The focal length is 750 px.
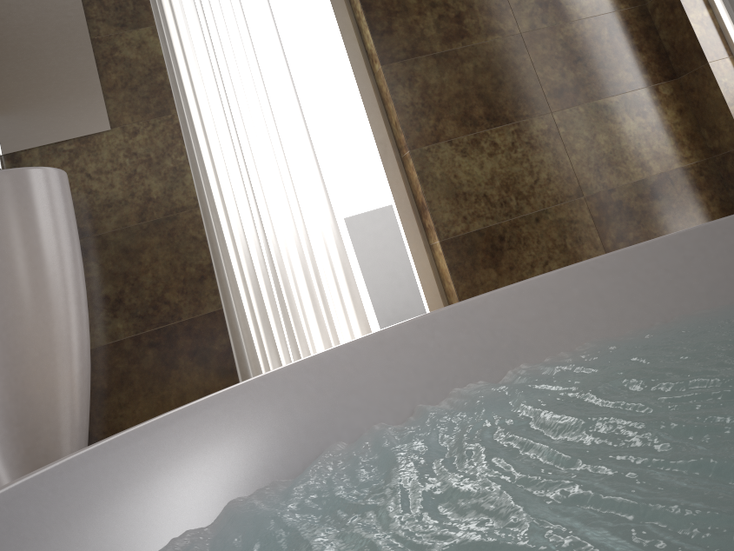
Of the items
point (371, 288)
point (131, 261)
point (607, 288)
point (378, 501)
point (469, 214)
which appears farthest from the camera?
point (371, 288)

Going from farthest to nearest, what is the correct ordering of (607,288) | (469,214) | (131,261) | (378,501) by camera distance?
(469,214) > (131,261) > (607,288) > (378,501)

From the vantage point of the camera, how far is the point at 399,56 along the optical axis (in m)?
2.89

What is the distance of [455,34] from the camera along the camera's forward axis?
116 inches

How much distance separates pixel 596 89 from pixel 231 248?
1.64 meters

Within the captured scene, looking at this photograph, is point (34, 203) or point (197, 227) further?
point (197, 227)

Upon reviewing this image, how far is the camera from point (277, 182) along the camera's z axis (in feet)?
8.86

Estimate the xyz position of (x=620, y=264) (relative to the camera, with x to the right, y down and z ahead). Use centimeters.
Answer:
(48, -2, 147)

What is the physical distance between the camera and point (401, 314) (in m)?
5.48

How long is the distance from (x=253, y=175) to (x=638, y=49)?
175cm

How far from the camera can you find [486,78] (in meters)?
2.97

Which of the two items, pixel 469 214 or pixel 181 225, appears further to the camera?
pixel 469 214

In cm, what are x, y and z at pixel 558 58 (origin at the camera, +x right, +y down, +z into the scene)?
(81, -89, 305)

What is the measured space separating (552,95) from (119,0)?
1763 millimetres

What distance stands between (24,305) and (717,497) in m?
1.96

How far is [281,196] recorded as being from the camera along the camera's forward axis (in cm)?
270

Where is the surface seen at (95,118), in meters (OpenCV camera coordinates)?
(-0.97, -0.55, 2.61)

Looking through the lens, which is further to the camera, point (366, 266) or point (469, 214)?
point (366, 266)

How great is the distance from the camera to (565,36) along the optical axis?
10.1 ft

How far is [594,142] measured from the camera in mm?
3049

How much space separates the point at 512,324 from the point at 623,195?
1.85 m

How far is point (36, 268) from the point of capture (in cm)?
217

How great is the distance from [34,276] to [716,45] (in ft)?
8.80
